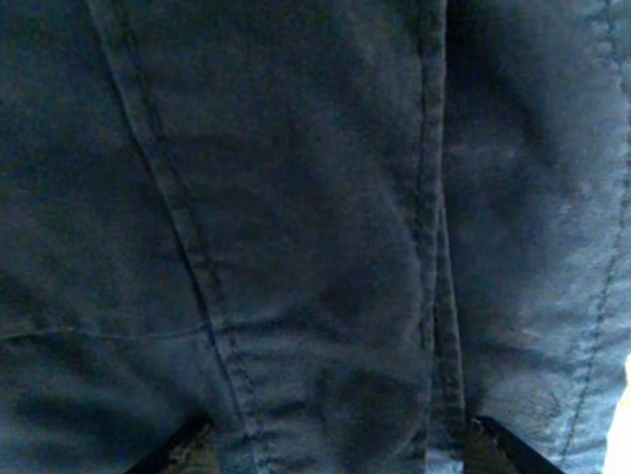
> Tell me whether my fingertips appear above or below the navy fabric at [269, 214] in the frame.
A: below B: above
A
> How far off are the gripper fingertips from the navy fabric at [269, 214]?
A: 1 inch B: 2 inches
B
